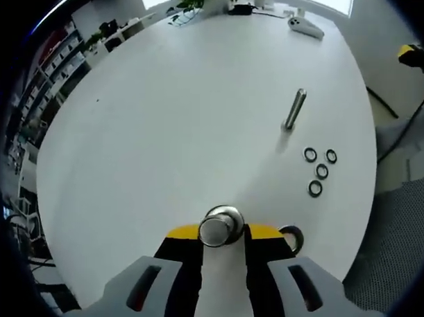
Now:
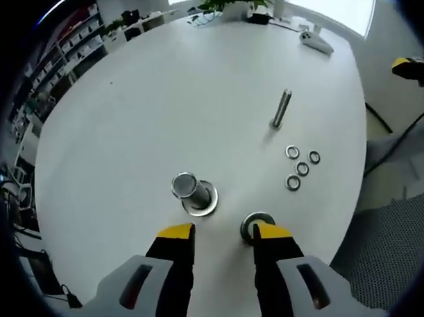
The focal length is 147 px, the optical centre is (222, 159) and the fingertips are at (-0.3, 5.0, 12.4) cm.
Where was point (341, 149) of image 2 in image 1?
[353, 142]
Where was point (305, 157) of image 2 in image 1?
[323, 158]
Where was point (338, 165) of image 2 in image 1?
[354, 160]
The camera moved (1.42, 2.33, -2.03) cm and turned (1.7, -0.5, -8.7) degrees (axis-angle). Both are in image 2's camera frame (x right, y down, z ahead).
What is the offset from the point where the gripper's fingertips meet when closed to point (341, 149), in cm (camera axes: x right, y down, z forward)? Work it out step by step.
In image 1: (353, 142)
Lens distortion: too large to triangulate
Depth by eye ~ 16.8 cm
Right of the camera ~ 17.9 cm
Down from the camera ~ -1.6 cm
Offset = (right, down, depth) - fingertips = (17.9, -1.6, 16.8) - (-0.3, 5.0, 12.4) = (18.2, -6.6, 4.4) cm
Between the fingers? no
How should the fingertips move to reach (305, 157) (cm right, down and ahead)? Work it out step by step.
In image 1: (323, 158)
Lens distortion: too large to triangulate
Depth by eye ~ 16.5 cm
Right of the camera ~ 10.6 cm
Down from the camera ~ -0.3 cm
Offset = (right, down, depth) - fingertips = (10.6, -0.3, 16.5) - (-0.3, 5.0, 12.4) = (10.9, -5.3, 4.1) cm
Between the fingers? no
